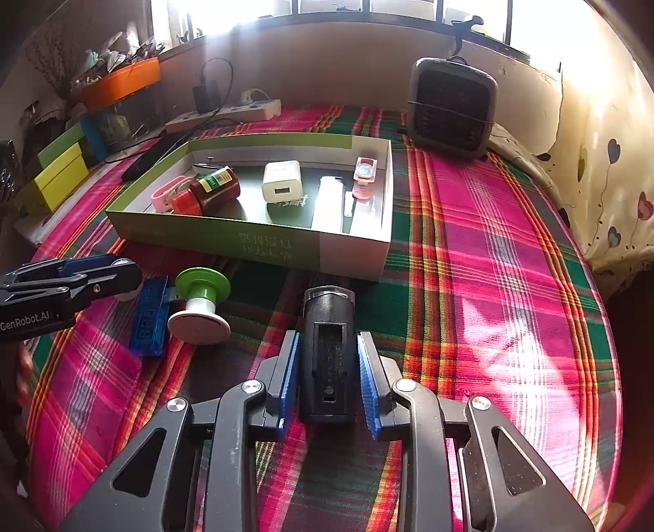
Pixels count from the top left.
At what distance from the camera does pixel <330, 435> appear?
Somewhere near 101 millimetres.
Pixel <254, 370> from pixel <330, 435>, distance?
Straight line: 51 millimetres.
How far is pixel <437, 255> from where the picture was taken?
About 168 millimetres.
How much more distant than pixel <507, 180> is pixel <149, 131>?
Around 214 millimetres, I think.
Distance, pixel <451, 98> to pixel <149, 131>?
Roughly 694 millimetres in a straight line.
Distance of pixel <254, 370> from the lens?
121 millimetres or so.
